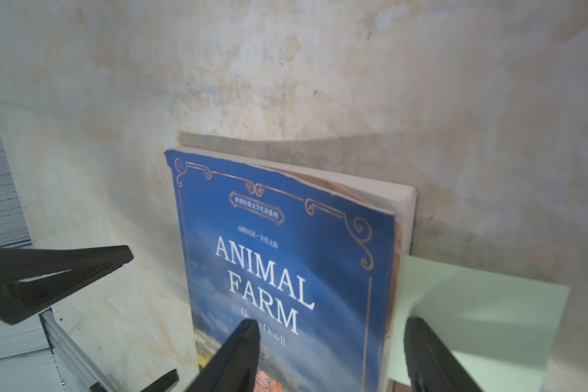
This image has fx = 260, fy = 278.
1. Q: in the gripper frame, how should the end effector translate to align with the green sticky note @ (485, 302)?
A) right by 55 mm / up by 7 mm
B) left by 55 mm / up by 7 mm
A
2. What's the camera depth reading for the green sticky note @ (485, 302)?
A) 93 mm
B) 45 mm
A
